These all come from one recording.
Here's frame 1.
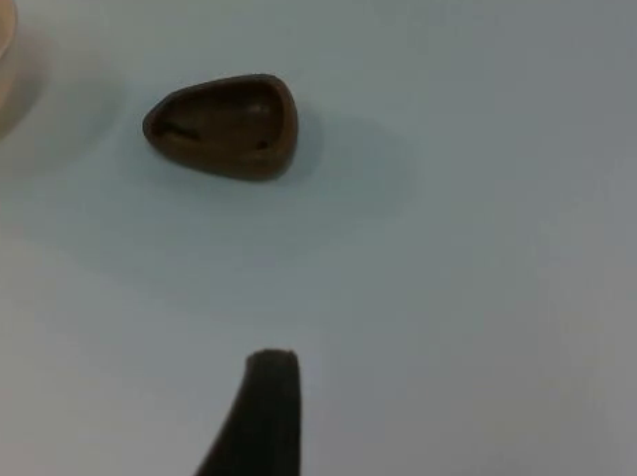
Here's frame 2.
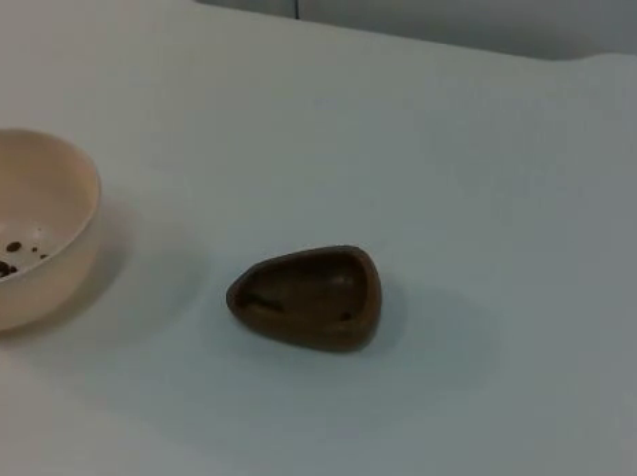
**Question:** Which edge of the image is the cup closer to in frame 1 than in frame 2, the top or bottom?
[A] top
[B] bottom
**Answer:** A

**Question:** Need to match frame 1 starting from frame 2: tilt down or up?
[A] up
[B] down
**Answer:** B

